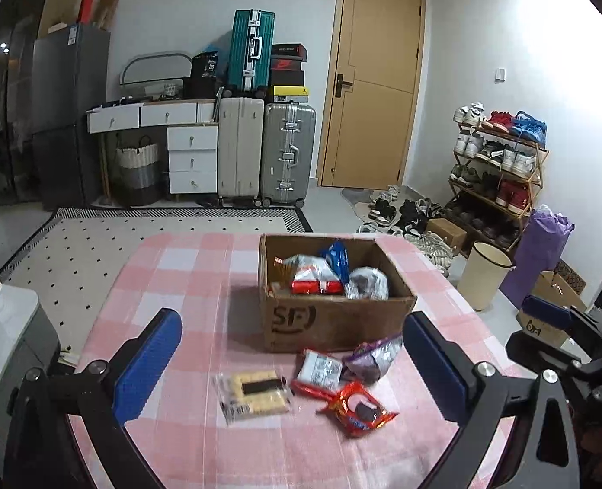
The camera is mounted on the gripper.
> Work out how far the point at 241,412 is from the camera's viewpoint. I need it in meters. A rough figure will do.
0.33 m.
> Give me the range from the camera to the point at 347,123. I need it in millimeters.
2626 mm.
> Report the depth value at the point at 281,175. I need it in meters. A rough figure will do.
2.22 m.
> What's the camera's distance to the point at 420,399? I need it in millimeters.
374 mm.
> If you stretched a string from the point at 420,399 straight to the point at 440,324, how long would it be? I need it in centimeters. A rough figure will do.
22 cm.
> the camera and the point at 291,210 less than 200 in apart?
Yes.
